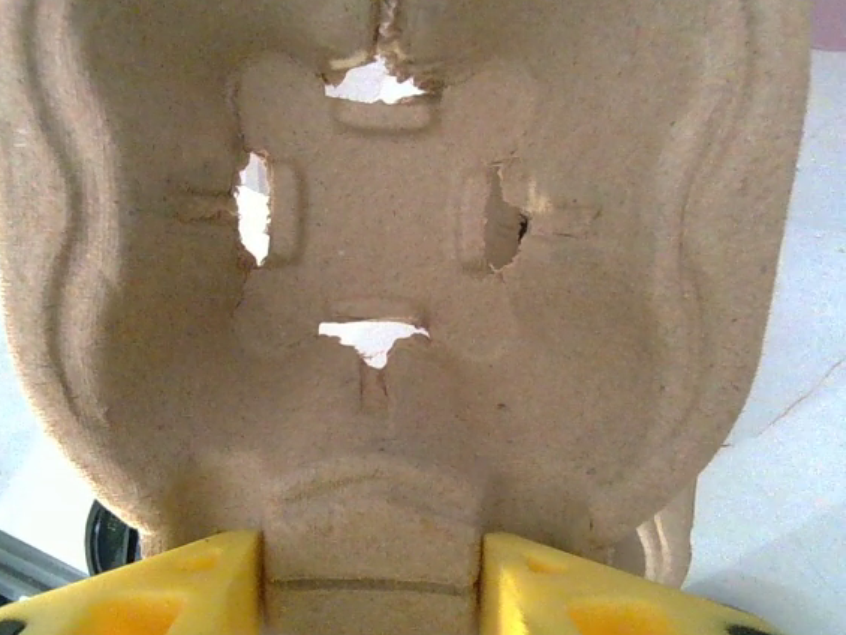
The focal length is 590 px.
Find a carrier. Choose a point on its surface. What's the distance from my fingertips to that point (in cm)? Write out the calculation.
Where the fingertips would meet: at (372, 559), depth ≈ 9.4 cm
Carrier: at (382, 259), depth ≈ 11.0 cm
Forward = object depth - fingertip depth = 11.0 - 9.4 = 1.6 cm
Right of the fingertips ≈ 0.2 cm
Down from the fingertips ≈ -5.0 cm
Distance = √(forward² + right² + down²) = √(1.6² + 0.2² + (-5.0)²) = 5.3 cm
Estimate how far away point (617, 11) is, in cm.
8.1
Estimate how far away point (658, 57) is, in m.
0.078
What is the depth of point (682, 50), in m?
0.075
